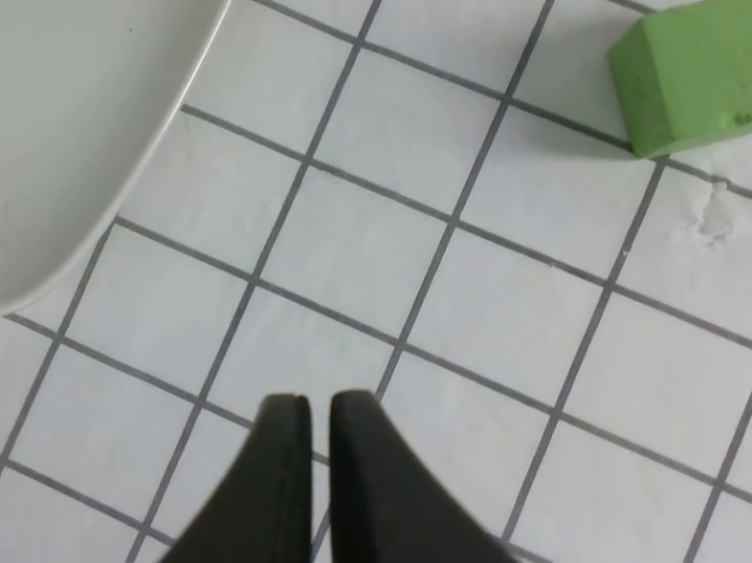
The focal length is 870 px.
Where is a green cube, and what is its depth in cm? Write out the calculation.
Pixel: (705, 67)
Edges: (687, 5), (725, 138)
Apparent size = sqrt((725 - 687)^2 + (138 - 5)^2) = 138 px
True size ≈ 3.6 cm
Distance = focal length * true size / apparent size = 870 * 3.6 / 138 = 22.7 cm
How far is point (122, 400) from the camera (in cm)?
26.9
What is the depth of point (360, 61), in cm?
27.2
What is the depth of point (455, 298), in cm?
26.2
